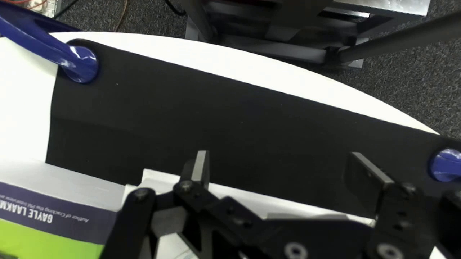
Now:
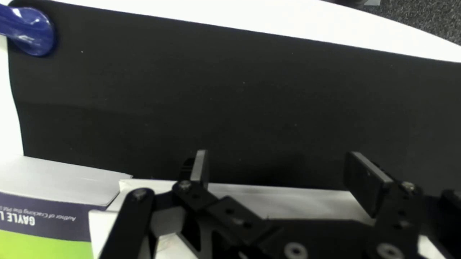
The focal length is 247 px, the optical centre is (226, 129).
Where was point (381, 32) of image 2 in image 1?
[348, 97]
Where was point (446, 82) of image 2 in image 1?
[395, 139]
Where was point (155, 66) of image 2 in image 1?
[174, 102]
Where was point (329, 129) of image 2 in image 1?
[306, 167]
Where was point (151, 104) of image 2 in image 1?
[165, 131]
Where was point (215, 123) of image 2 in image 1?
[215, 152]
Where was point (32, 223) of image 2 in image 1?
[49, 221]
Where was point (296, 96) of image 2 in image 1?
[282, 137]
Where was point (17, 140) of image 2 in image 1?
[43, 149]
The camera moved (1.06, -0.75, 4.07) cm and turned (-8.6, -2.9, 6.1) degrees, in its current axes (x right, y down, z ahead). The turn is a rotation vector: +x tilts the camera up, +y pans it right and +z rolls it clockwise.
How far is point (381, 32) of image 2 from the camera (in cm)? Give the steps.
Same point in image 1: (348, 97)
Lens distortion: small
Without the rotation = (348, 97) rotated by (8.6, 2.9, -6.1) degrees = (362, 42)
Parallax in x = 362 - 381 = -19 px
Pixels from centre = 362 - 226 = 136 px
Depth = (focal length * move right - pixels from centre * move ahead) / parallax = (247 * 1.06 - 136 * 4.07) / (-19) = (261.82 - 553.52) / (-19) = -291.7 / (-19) = 15.4 cm
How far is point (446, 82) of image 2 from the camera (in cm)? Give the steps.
Same point in image 1: (395, 139)
Lens distortion: small
Without the rotation = (395, 139) rotated by (8.6, 2.9, -6.1) degrees = (414, 82)
Parallax in x = 414 - 446 = -32 px
Pixels from centre = 414 - 226 = 188 px
Depth = (focal length * move right - pixels from centre * move ahead) / parallax = (247 * 1.06 - 188 * 4.07) / (-32) = (261.82 - 765.16) / (-32) = -503.34 / (-32) = 15.7 cm
